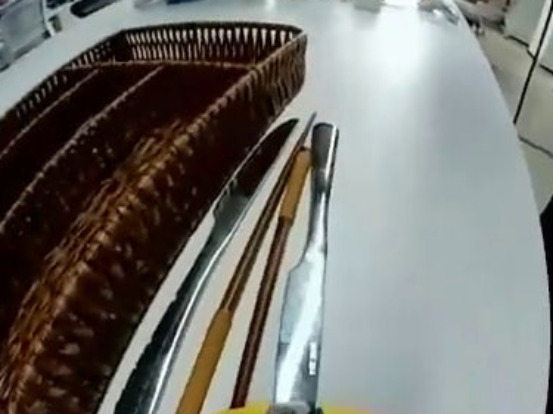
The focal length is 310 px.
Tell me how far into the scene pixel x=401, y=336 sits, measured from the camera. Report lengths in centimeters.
12.5 cm
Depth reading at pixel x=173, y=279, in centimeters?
14.9 cm
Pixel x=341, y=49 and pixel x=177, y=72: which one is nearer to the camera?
pixel x=177, y=72
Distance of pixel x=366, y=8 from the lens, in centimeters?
51.3 cm
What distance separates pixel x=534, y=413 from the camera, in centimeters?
8.8 cm
